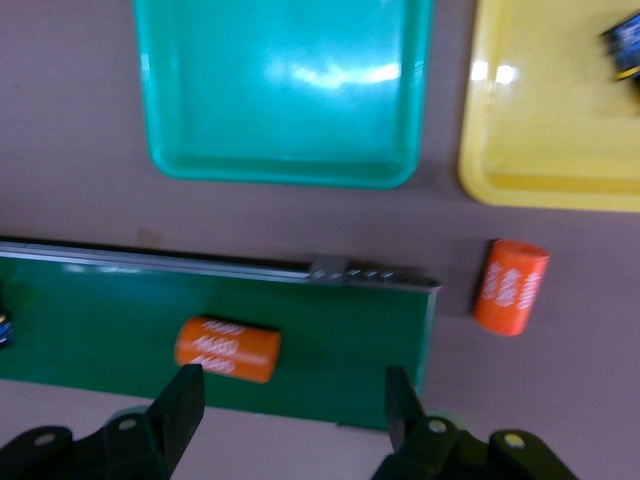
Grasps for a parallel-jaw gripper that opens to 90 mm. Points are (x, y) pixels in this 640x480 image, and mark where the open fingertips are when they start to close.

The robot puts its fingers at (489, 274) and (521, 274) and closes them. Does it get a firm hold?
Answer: No

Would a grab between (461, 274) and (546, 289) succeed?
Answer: Yes

